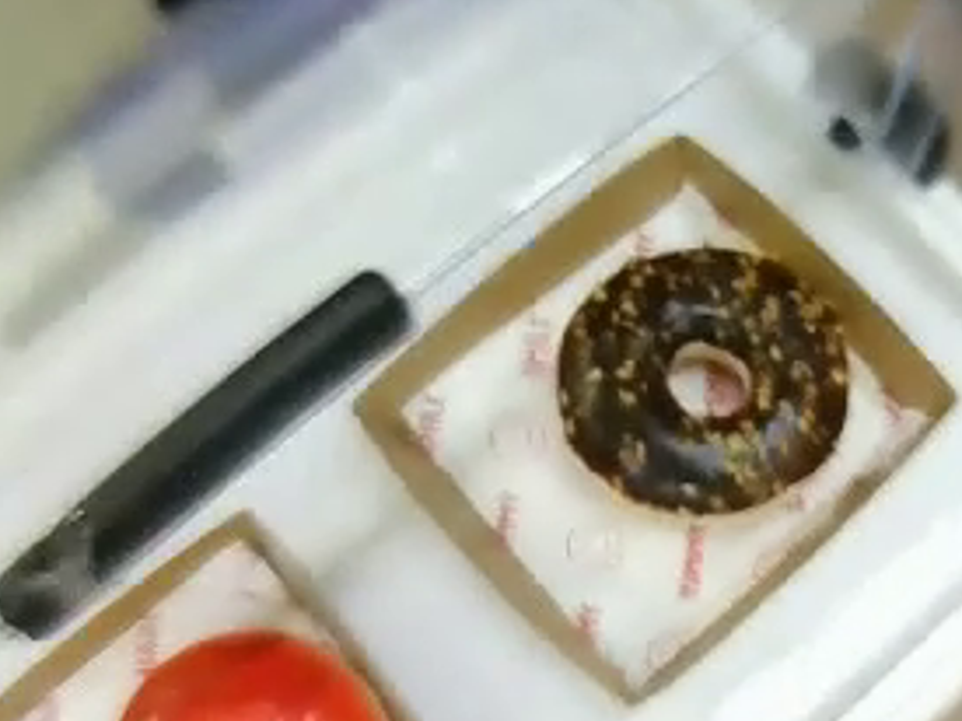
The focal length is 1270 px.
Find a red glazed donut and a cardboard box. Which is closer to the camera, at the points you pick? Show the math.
Red glazed donut: at (246, 698), depth ≈ 35.7 cm
Cardboard box: at (673, 169), depth ≈ 41.7 cm
Compare the depths: 35.7 < 41.7
Closer to the camera: red glazed donut
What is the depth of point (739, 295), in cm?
39.7
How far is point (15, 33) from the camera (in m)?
1.42
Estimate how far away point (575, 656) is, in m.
0.38
